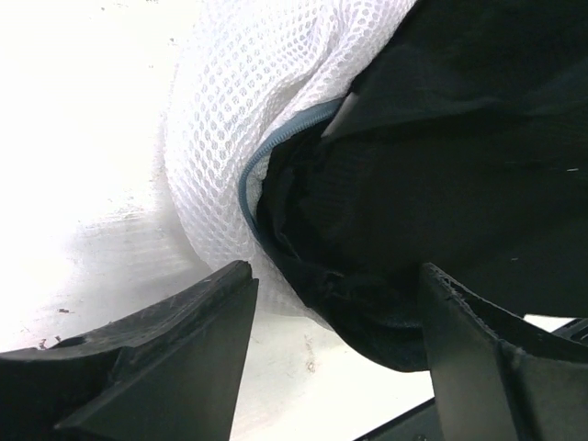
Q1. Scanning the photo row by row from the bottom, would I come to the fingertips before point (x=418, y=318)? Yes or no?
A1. No.

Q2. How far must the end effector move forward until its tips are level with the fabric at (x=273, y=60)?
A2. Approximately 1.8 inches.

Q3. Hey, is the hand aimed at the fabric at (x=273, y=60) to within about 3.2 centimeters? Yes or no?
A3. no

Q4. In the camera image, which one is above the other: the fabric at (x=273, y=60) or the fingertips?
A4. The fabric at (x=273, y=60).

